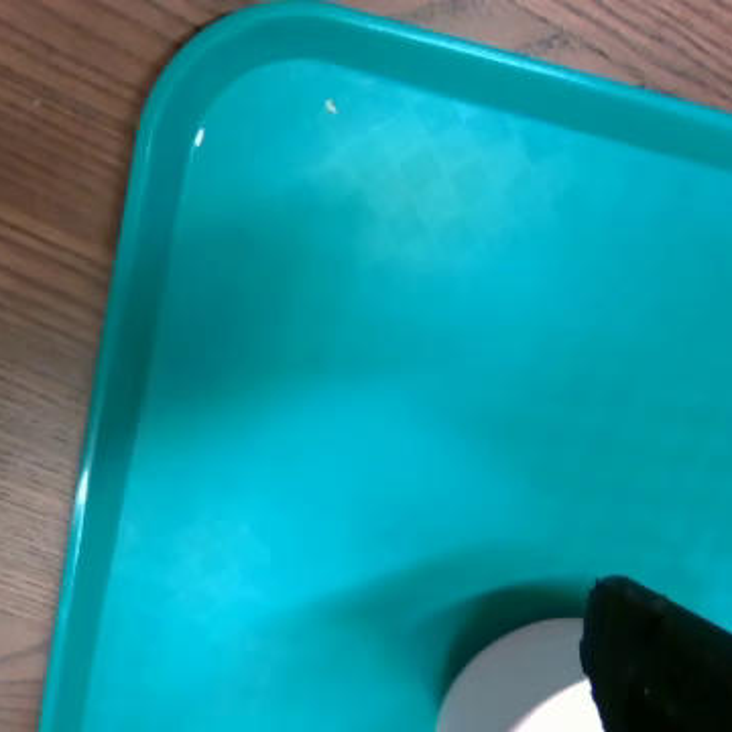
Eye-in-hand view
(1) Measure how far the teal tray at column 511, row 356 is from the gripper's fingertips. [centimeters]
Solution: 17.2cm
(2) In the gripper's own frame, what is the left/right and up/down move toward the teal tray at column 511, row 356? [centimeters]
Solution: right 8.6cm, then down 2.9cm
